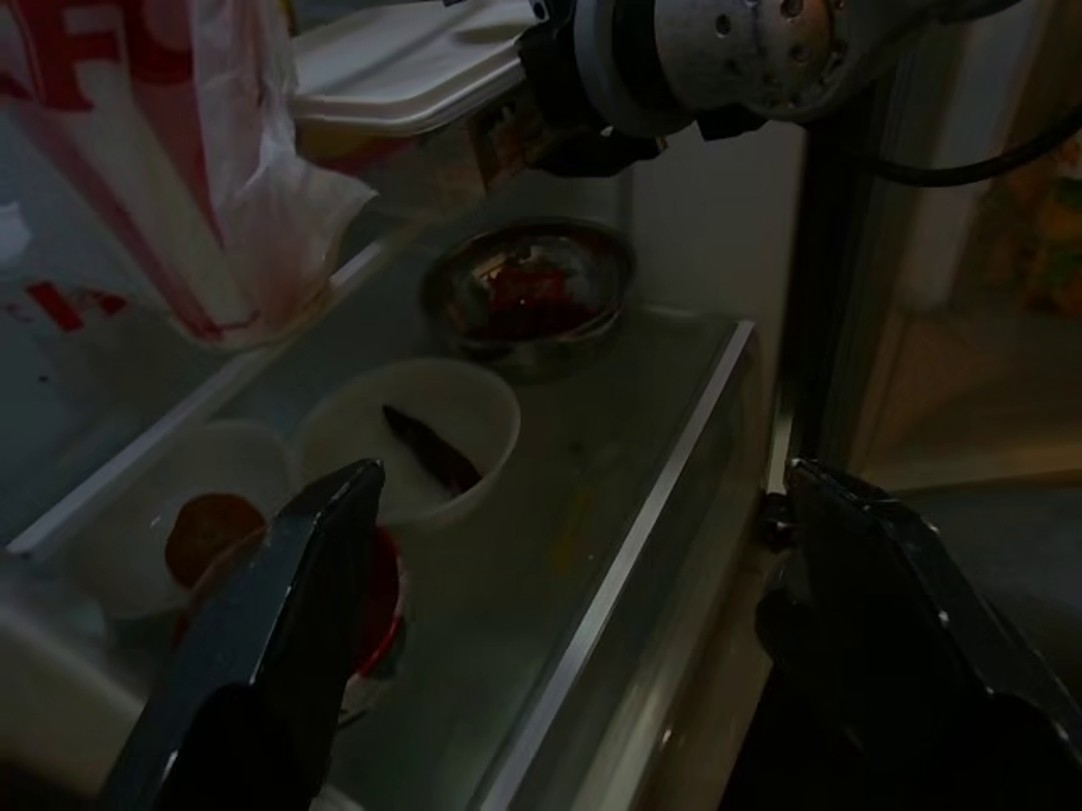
The dark metal bowl near (592, 261) is roughly 6.5 inches across.
Straight-line distance, the white bowl near (340, 429) to the dark metal bowl near (592, 261): 9.8 inches.
